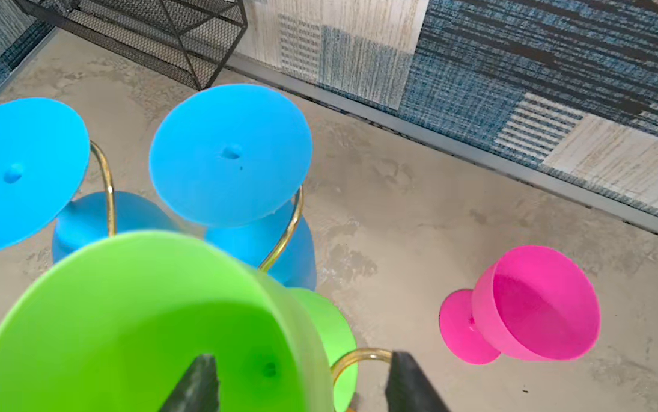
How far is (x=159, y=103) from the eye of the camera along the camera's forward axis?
1.970 ft

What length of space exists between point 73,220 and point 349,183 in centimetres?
37.4

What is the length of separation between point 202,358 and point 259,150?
0.360 feet

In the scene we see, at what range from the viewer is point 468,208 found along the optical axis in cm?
55.4

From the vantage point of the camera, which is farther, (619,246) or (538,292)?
(619,246)

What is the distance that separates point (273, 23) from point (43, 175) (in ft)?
1.50

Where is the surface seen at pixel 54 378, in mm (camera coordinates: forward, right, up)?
(105, -70, -40)

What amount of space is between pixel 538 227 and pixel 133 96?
606 mm

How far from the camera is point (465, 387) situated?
0.48m

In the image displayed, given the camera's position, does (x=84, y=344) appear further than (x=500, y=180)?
No

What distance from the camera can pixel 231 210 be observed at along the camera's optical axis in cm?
17.6

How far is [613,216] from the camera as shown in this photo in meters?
0.57

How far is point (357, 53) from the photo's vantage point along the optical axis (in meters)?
0.55

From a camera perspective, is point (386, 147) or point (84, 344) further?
point (386, 147)

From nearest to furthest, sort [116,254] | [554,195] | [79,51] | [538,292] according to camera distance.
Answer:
[116,254]
[538,292]
[554,195]
[79,51]

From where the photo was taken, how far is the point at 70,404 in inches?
4.32

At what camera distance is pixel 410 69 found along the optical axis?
1.766ft

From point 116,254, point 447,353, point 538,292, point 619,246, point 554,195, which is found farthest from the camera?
point 554,195

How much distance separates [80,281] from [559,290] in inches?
15.28

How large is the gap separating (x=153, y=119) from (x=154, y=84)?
0.06m

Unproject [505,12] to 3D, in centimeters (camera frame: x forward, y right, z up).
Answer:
(42.0, 18.5, 19.2)

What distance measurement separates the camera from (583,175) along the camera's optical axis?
0.57 m

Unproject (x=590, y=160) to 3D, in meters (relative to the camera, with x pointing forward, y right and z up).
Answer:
(0.548, 0.338, 0.059)
